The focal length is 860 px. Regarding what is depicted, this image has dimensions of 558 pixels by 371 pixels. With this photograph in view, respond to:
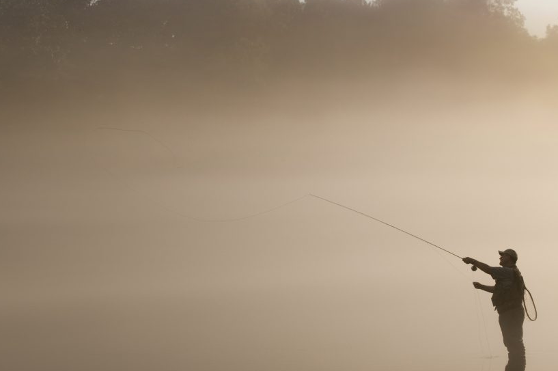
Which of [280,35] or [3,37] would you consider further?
[280,35]

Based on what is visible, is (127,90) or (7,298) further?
(127,90)

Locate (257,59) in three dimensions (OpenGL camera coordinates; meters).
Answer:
(-1.67, 10.12, -70.04)

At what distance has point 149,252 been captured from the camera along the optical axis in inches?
2646

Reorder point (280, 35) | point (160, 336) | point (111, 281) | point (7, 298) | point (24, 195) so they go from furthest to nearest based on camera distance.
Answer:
point (280, 35), point (24, 195), point (111, 281), point (7, 298), point (160, 336)

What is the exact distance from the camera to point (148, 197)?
6979 cm

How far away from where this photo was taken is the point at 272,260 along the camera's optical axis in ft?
253

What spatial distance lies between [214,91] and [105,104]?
8.63 metres

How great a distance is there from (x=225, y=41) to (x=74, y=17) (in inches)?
449

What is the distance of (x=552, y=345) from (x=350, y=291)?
24829mm

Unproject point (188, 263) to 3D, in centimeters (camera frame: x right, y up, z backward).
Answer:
(-692, -601, -6683)

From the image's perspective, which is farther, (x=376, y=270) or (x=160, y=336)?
(x=376, y=270)

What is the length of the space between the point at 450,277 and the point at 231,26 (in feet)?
88.1

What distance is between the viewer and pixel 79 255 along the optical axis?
63.0 metres

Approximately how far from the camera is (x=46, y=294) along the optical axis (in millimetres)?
45124

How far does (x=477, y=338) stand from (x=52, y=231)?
46.8m

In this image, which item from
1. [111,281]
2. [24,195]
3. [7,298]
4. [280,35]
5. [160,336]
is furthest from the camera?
[280,35]

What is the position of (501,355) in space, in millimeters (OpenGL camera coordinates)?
(4991, -3811, -19028)

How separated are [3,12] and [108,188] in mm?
15103

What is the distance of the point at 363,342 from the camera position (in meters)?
22.0

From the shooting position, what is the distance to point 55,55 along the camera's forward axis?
62.7 meters

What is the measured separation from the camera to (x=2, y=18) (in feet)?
199

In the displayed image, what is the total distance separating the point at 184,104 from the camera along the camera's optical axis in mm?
71211
